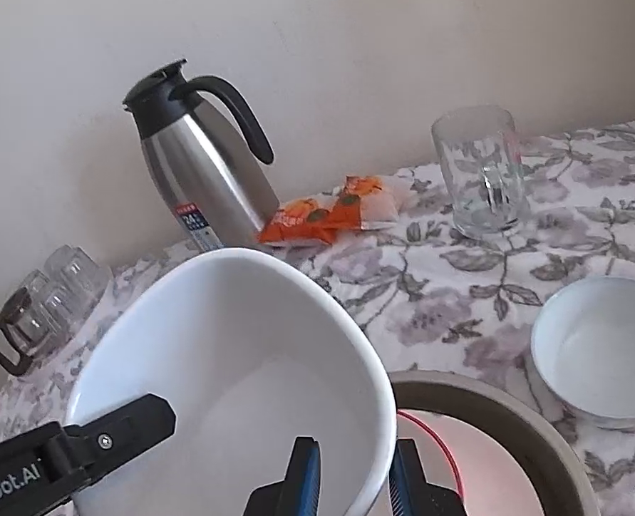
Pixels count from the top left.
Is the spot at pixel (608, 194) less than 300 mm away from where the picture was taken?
no
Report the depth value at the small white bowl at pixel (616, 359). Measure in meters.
0.242 m
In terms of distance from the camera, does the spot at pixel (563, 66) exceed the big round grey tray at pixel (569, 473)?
yes
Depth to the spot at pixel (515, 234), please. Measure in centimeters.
40.7 cm
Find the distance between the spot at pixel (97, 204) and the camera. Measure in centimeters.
72.4 cm
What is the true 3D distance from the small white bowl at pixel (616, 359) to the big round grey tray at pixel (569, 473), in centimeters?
11.2 cm
